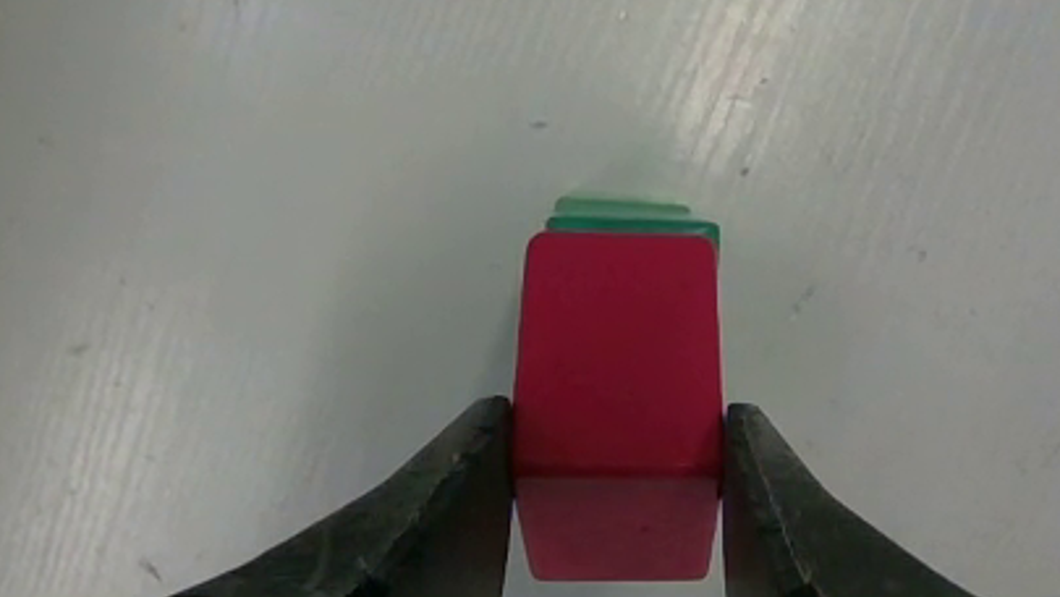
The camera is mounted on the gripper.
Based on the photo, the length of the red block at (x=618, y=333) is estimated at 5.6 cm.
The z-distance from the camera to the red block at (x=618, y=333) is 14.8 cm.
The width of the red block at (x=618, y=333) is 2.8 cm.
